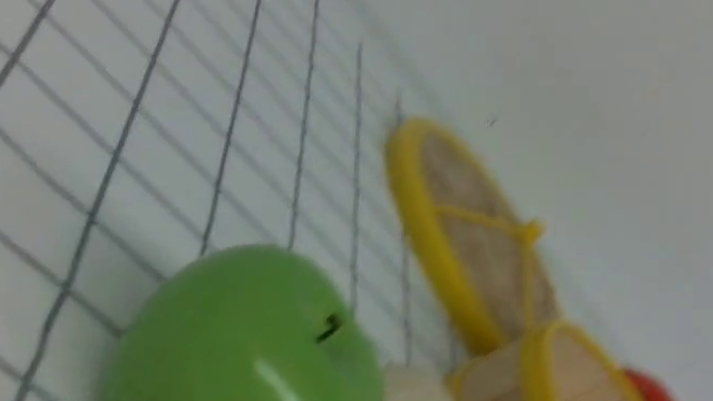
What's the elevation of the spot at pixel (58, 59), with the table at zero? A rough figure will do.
0 cm
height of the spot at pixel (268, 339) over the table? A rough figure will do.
6 cm
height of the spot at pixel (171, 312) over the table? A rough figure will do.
4 cm
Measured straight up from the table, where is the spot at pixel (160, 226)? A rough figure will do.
0 cm
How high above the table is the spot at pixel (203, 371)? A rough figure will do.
5 cm
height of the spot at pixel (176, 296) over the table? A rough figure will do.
4 cm
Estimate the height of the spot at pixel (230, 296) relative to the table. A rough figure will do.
6 cm
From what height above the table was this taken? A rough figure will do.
19 cm
